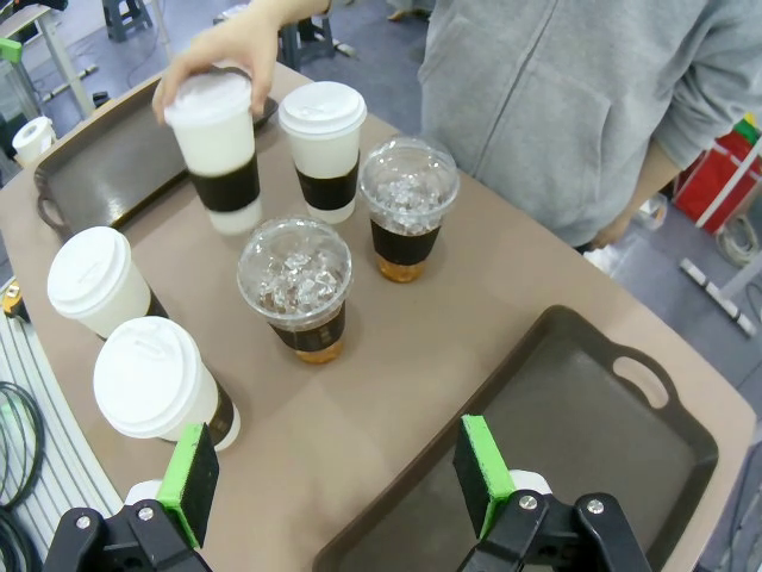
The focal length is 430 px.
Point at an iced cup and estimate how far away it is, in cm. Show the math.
Pixel: (294, 265)
Opposite edges: (238, 281), (346, 296)
Size in pixels = √((346 − 238)² + (296 − 281)²) = 109 px
Actual size ≈ 8.3 cm
Depth = focal length × actual size / size in pixels = 430 × 8.3 / 109 = 32.7 cm
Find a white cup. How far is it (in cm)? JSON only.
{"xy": [155, 386], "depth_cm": 26.2}
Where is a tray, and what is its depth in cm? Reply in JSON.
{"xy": [567, 420], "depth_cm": 41.9}
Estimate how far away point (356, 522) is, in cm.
34.8
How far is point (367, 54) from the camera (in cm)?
226.2
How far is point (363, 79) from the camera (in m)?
2.134
